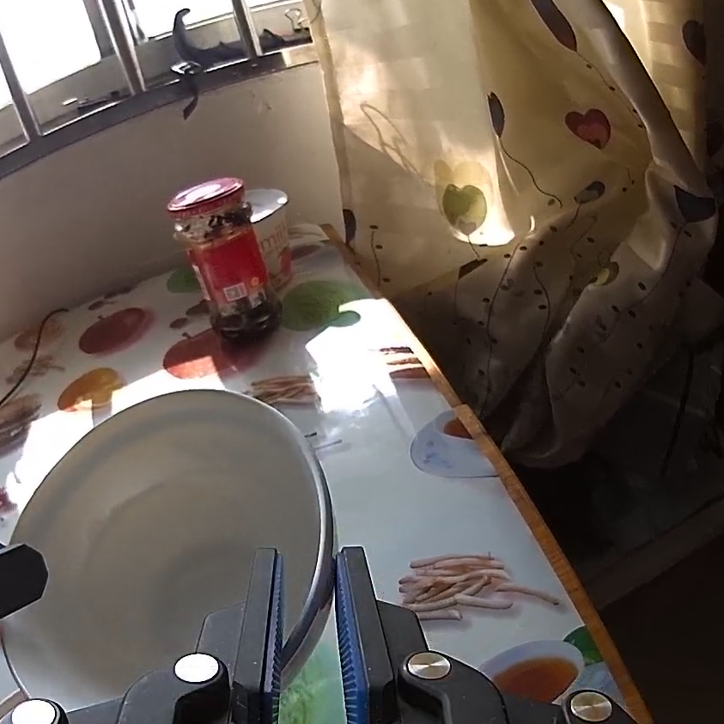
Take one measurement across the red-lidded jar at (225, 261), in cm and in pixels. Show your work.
Actual size ≈ 5.6 cm
Edge pixels: (195, 270), (261, 251)
Apparent size = √((261 - 195)² + (270 - 251)²) = 69 px
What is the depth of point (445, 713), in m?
0.067
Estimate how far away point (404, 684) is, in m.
0.075
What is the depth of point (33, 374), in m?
0.528
